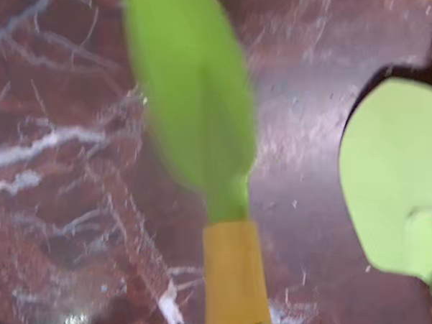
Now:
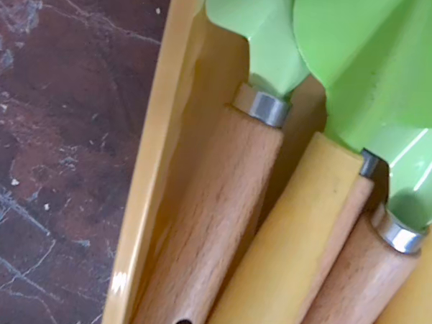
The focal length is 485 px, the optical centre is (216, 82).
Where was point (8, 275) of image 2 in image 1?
[68, 52]
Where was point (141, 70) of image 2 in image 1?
out of view
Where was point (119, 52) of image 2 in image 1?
out of view
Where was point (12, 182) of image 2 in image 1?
out of view
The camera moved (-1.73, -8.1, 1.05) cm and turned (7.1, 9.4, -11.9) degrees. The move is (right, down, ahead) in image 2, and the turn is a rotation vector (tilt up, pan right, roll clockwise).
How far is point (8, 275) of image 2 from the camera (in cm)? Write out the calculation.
Same point in image 1: (68, 52)
Lens distortion: small, but non-square pixels can throw off triangulation
Depth by eye ≈ 20.6 cm
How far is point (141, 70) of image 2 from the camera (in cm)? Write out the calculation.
Same point in image 1: out of view, so can't triangulate
Depth by eye ≈ 18.4 cm
